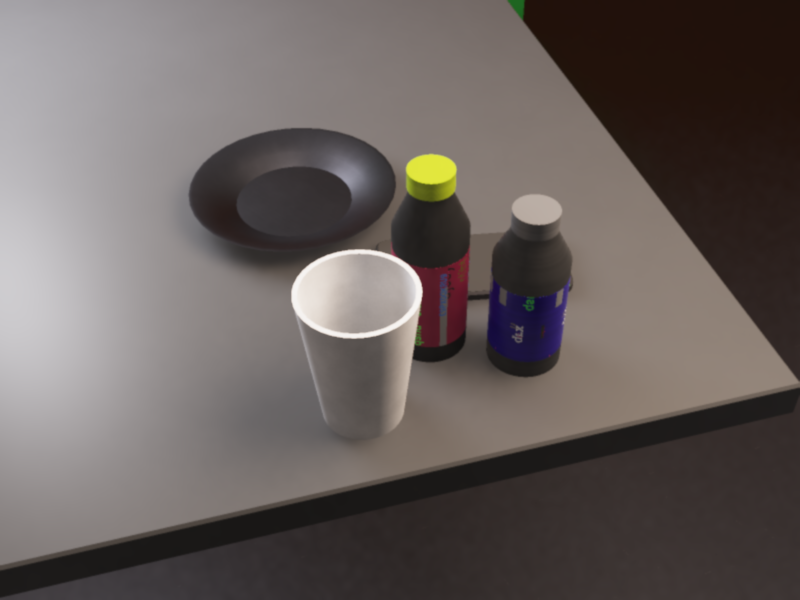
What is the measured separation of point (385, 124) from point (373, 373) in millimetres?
373

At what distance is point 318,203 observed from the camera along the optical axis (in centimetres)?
81.0

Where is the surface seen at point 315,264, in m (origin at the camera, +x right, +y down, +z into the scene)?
(-0.051, -0.021, 0.604)

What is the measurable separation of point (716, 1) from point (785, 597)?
1.82 meters

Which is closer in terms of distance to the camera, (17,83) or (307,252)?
(307,252)

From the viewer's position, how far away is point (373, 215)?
0.78 metres

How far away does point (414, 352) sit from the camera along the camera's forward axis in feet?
2.24

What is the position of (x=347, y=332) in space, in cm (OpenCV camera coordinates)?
(-3.4, 2.1, 64.6)

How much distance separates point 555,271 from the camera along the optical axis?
2.025 feet

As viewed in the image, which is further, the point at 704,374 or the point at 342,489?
the point at 704,374

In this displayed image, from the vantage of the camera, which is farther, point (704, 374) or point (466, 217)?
point (704, 374)

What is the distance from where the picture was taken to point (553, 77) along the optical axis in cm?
95.6

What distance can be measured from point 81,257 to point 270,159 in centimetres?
17.7

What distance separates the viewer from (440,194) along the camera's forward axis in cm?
60.2

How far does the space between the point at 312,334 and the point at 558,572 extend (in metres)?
0.99

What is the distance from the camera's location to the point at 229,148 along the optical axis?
0.84 meters

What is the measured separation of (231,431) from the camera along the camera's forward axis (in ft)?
2.11
